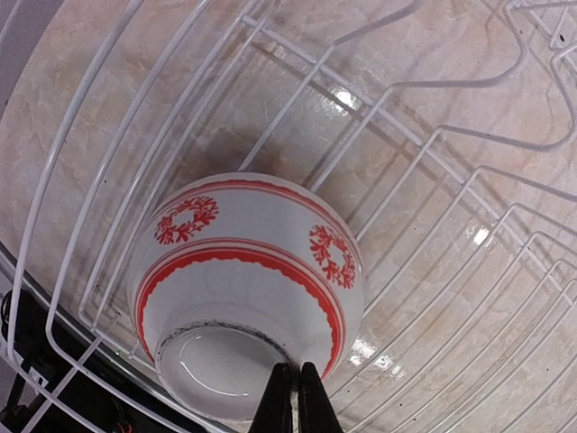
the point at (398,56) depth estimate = 0.15 m
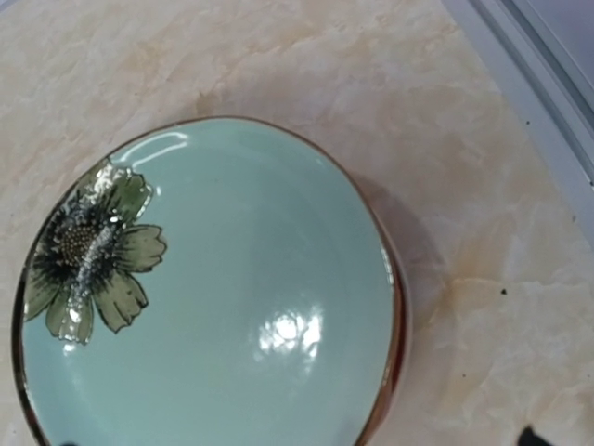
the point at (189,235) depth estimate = 0.24 m
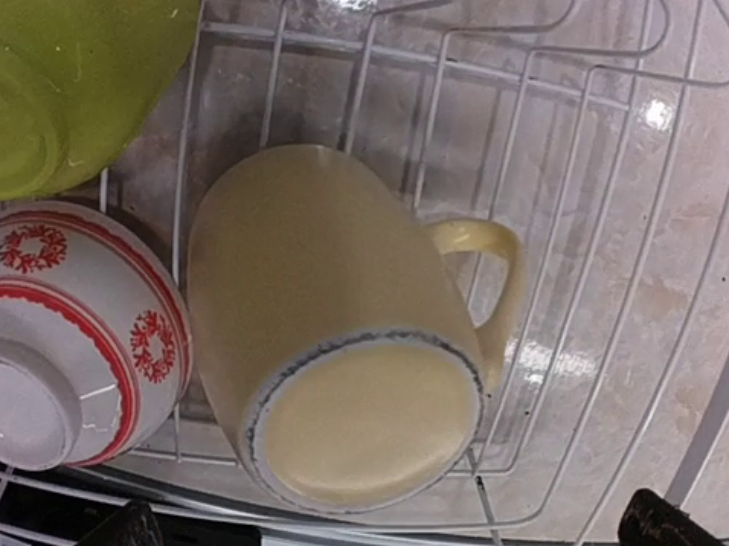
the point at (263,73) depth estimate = 0.20 m
